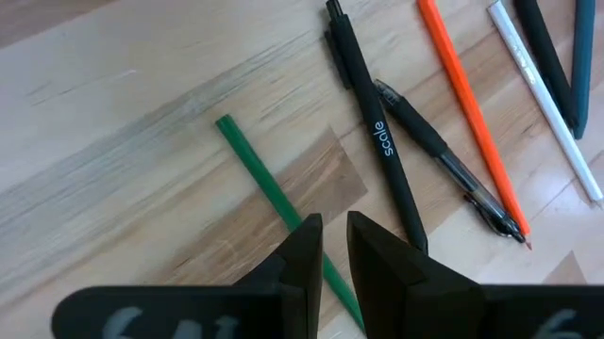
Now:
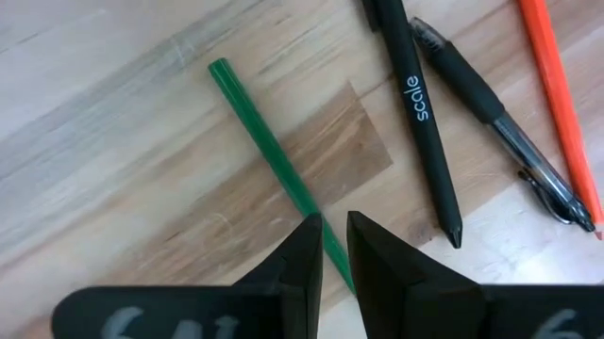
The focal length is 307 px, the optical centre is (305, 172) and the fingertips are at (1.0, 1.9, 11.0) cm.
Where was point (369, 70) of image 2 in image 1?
[345, 117]
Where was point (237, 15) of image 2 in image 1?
[242, 76]
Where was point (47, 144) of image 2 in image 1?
[73, 179]
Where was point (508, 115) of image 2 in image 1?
[450, 150]
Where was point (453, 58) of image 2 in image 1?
[406, 109]
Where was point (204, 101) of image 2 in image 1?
[211, 144]
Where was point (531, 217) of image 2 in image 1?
[478, 233]
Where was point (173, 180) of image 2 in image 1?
[184, 211]
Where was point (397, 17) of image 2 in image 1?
[364, 78]
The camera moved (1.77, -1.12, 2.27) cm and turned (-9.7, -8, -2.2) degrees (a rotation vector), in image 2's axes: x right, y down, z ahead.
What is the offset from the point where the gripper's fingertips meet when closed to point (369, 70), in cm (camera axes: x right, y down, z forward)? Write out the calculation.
Same point in image 1: (345, 117)
Lens distortion: small
Corrected for the turn = (345, 117) rotated by (9.7, 8, 2.2) degrees = (396, 61)
Shift in x = 396 - 369 = 27 px
Pixels from centre = 396 - 305 = 91 px
Depth = (focal length × move right - pixels from centre × move ahead) / shift = (307 × 1.77 - 91 × 2.27) / 27 = (543.39 - 206.57) / 27 = 336.82 / 27 = 12.5 cm
Right of the camera = (x - centre x) × depth / focal length = (369 - 305) × 12.5 / 307 = 2.6 cm
Down from the camera = (y - centre y) × depth / focal length = (70 - 172) × 12.5 / 307 = -4.2 cm
From the fingertips = (right, down, depth) - fingertips = (2.6, -4.2, 12.5) - (1.0, 1.9, 11.0) = (1.6, -6.1, 1.5) cm
Would closing now pinch that exact spot? no
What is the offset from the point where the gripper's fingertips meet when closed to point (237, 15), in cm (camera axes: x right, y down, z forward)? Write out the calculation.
Same point in image 1: (242, 76)
Lens distortion: small
Corrected for the turn = (242, 76) rotated by (9.7, 8, 2.2) degrees = (288, 16)
Shift in x = 288 - 237 = 51 px
Pixels from centre = 288 - 305 = -17 px
Depth = (focal length × move right - pixels from centre × move ahead) / shift = (307 × 1.77 - (-17) × 2.27) / 51 = (543.39 - (-38.59)) / 51 = 581.98 / 51 = 11.4 cm
Right of the camera = (x - centre x) × depth / focal length = (237 - 305) × 11.4 / 307 = -2.5 cm
Down from the camera = (y - centre y) × depth / focal length = (15 - 172) × 11.4 / 307 = -5.8 cm
From the fingertips = (right, down, depth) - fingertips = (-2.5, -5.8, 11.4) - (1.0, 1.9, 11.0) = (-3.5, -7.7, 0.4) cm
Would closing now pinch that exact spot? no
